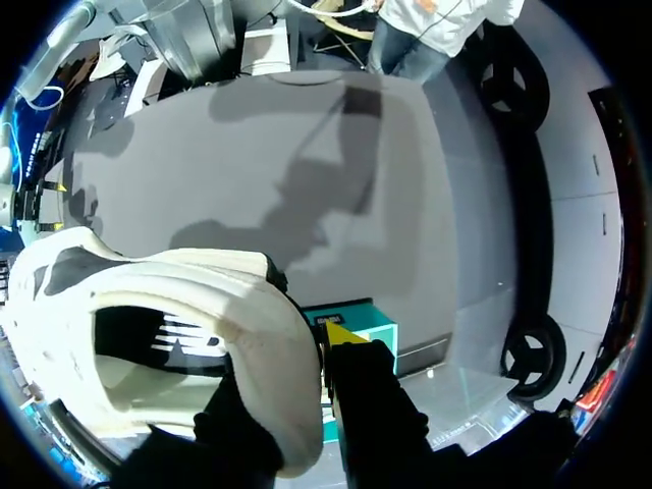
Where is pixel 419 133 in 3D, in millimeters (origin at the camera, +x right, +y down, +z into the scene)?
(275, -301, 491)

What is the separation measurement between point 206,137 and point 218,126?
3.9 centimetres

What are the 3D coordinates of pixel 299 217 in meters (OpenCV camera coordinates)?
(-0.043, -0.056, 0.457)

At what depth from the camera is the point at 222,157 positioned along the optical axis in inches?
17.09

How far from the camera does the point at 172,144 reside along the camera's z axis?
0.42m

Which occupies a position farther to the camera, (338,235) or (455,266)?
(455,266)

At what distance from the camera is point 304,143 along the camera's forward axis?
455mm

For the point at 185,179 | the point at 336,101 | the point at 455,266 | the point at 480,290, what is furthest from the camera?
the point at 480,290

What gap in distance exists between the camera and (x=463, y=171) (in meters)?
1.40

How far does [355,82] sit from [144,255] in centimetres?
72.1

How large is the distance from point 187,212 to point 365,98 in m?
0.53

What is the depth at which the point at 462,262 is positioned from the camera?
1.41 metres

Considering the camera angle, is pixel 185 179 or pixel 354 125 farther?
pixel 354 125

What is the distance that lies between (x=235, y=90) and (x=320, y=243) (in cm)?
46.3

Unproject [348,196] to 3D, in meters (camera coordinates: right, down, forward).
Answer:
(0.067, -0.106, 0.470)

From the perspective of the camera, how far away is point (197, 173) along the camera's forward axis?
1.402 feet

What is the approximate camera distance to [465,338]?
4.650 feet

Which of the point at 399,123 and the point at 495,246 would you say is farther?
the point at 495,246

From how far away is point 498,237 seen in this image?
1.44 m

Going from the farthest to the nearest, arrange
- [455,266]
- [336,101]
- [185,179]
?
[455,266]
[336,101]
[185,179]

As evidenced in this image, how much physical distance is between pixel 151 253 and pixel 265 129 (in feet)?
1.34

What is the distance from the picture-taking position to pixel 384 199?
48.0 cm

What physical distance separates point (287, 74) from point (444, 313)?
0.79 meters
